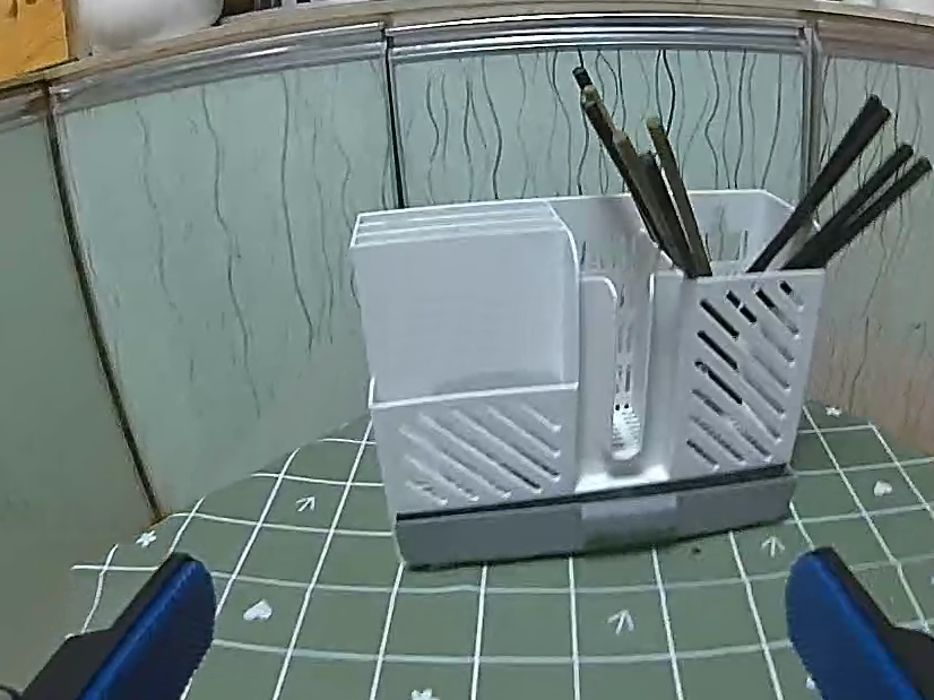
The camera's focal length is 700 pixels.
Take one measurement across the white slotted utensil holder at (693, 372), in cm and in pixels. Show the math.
Real size ≈ 16.6 cm
Edges: (582, 197), (611, 491)
Apparent size = √((611 − 582)² + (491 − 197)²) = 295 px
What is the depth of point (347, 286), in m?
0.80
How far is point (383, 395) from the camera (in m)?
0.36
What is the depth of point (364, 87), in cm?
69.4
